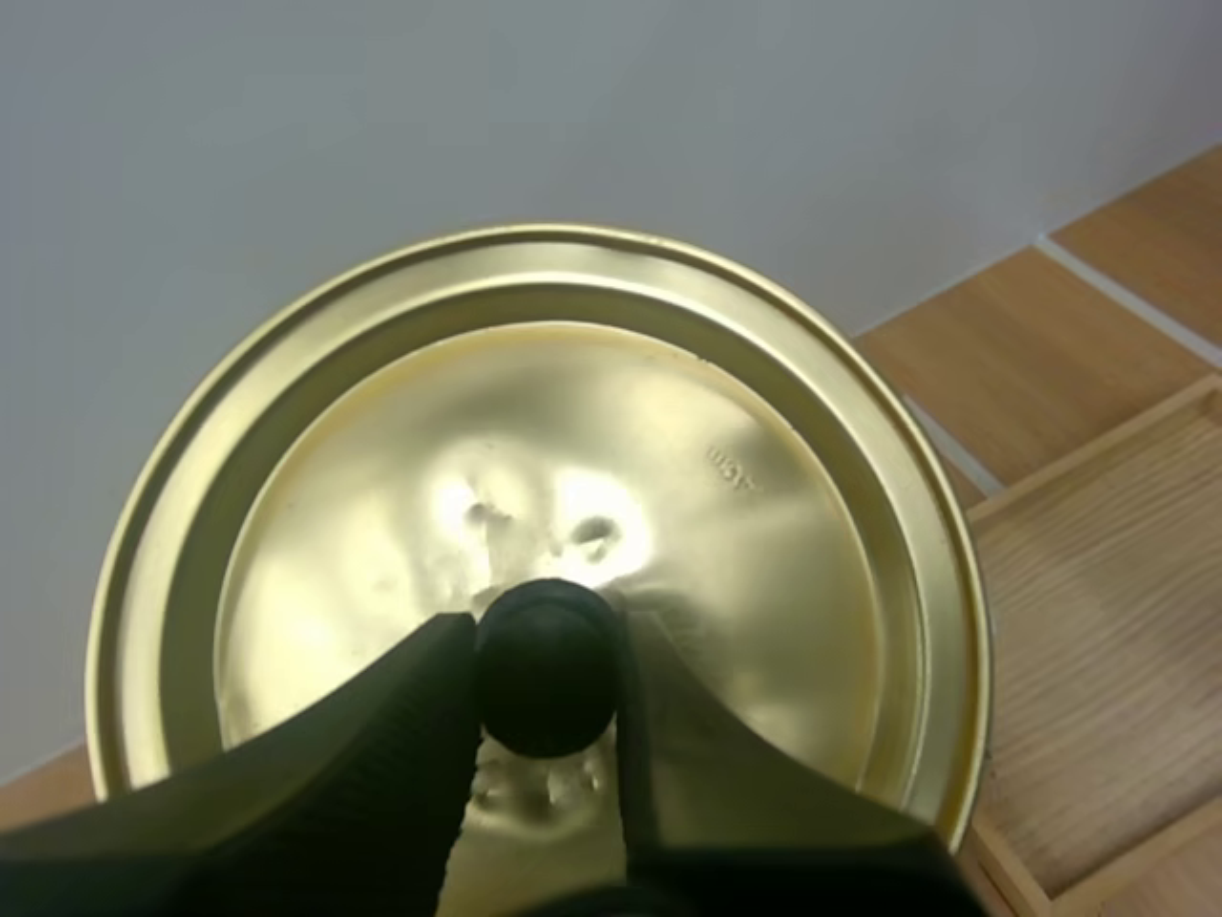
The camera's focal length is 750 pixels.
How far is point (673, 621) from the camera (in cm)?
14.1
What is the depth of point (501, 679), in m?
0.117
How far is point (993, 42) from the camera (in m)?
0.369
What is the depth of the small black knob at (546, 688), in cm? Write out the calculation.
Real size ≈ 2.9 cm
Edge pixels: (546, 579), (546, 757)
Size in pixels = 757 - 579 = 178 px
Distance = focal length · real size / size in pixels = 750 · 2.9 / 178 = 12.2 cm
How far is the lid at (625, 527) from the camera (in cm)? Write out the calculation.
Real size ≈ 15.5 cm
Edge pixels: (131, 499), (968, 548)
Size in pixels = √((968 - 131)² + (548 - 499)²) = 838 px
Distance = focal length · real size / size in pixels = 750 · 15.5 / 838 = 13.9 cm
